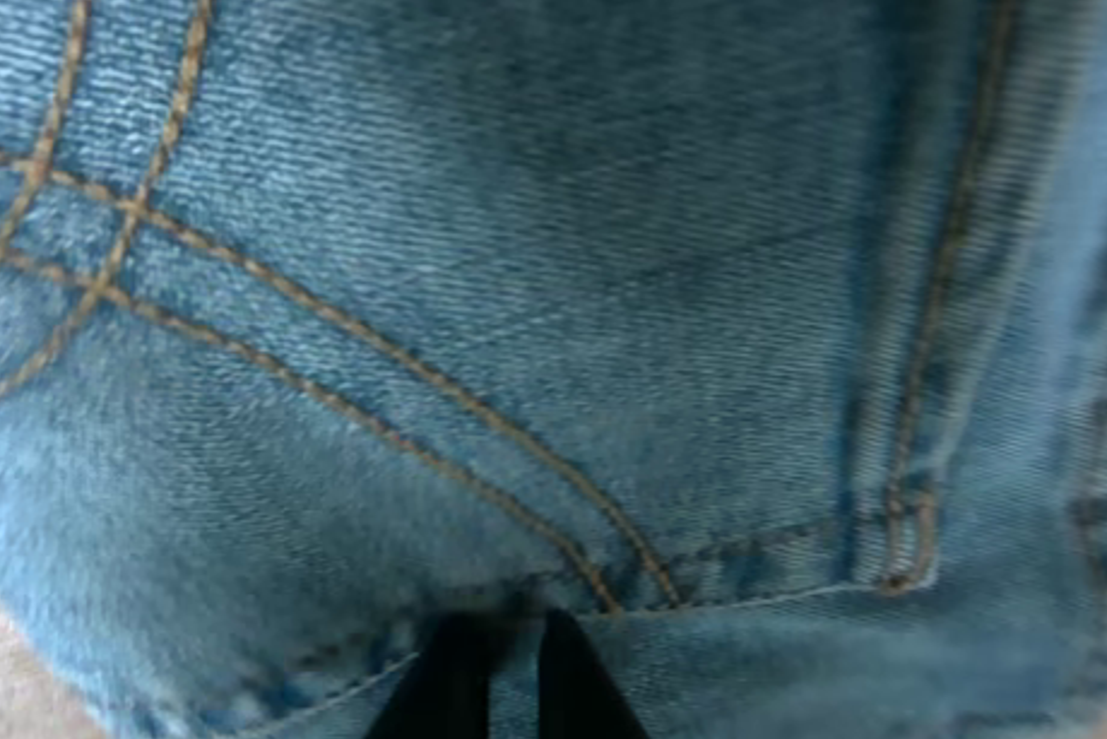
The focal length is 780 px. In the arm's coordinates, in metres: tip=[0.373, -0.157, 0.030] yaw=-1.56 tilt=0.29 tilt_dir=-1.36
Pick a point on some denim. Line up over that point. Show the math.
Denim: at (374, 285)
Where the gripper would land: (460, 526)
Gap right in the image ≈ -0.011 m
Gap up in the image ≈ 0.039 m
Image right, in the arm's axes = (cos(yaw), sin(yaw)) = (cos(-1.56), sin(-1.56)) = (0.011, -1.000)
Image up, in the arm's axes = (-sin(yaw), cos(yaw)) = (1.000, 0.011)
Move = gap right × image right + gap up × image up = -0.011 × (0.011, -1.000) + 0.039 × (1.000, 0.011) = (0.039, 0.011) m
Target = tip + move = (0.373, -0.157) + (0.039, 0.011) = (0.412, -0.146) m
Length of the move = √(0.039² + 0.011²) = 0.041 m
Already lined up (within 0.02 m)? 0.041 ≥ 0.02, so no
